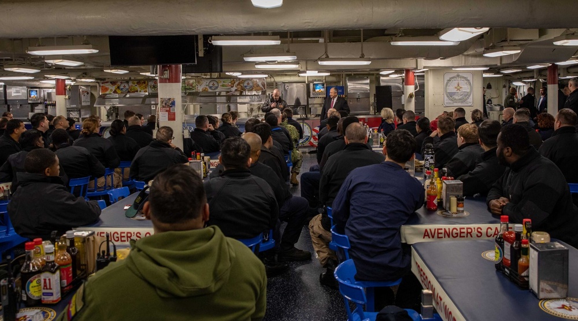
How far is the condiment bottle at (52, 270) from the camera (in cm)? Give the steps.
Opposite edges: (50, 244), (51, 304)
True size ≈ 26.5 cm
Size in the image = √((51 − 50)² + (304 − 244)²) = 60 px
Focal length ≈ 490 px
Depth = focal length × true size ÷ size in the image = 490 × 26.5 ÷ 60 = 216.4 cm
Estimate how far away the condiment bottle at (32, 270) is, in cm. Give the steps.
Opposite edges: (29, 241), (31, 306)
True size ≈ 28.3 cm
Size in the image = √((31 − 29)² + (306 − 241)²) = 65 px
Depth = focal length × true size ÷ size in the image = 490 × 28.3 ÷ 65 = 213.3 cm
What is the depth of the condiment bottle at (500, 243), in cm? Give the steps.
Opposite edges: (504, 215), (496, 269)
True size ≈ 28.6 cm
Size in the image = √((504 − 496)² + (269 − 215)²) = 55 px
Depth = focal length × true size ÷ size in the image = 490 × 28.6 ÷ 55 = 254.8 cm
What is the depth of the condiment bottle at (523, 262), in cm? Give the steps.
Opposite edges: (523, 238), (523, 279)
True size ≈ 18.5 cm
Size in the image = 279 − 238 = 41 px
Depth = focal length × true size ÷ size in the image = 490 × 18.5 ÷ 41 = 221.1 cm
